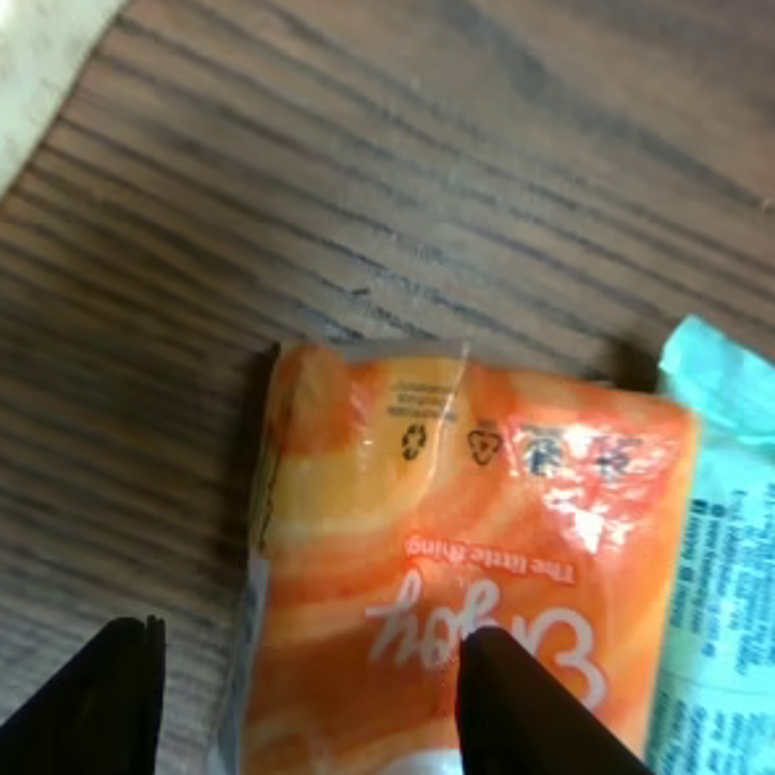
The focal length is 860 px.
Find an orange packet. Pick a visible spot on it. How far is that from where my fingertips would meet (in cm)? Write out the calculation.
Where the fingertips would meet: pixel (314, 669), depth ~ 9.5 cm
Orange packet: pixel (471, 489), depth ~ 10.1 cm
Forward = object depth - fingertip depth = 10.1 - 9.5 = 0.6 cm
Right of the fingertips ~ 1.9 cm
Down from the fingertips ~ -1.9 cm
Total distance = sqrt(forward**2 + right**2 + down**2) = sqrt(0.6**2 + 1.9**2 + (-1.9)**2) = 2.8 cm
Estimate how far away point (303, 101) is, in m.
0.124
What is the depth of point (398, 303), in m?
0.127
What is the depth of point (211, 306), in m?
0.124
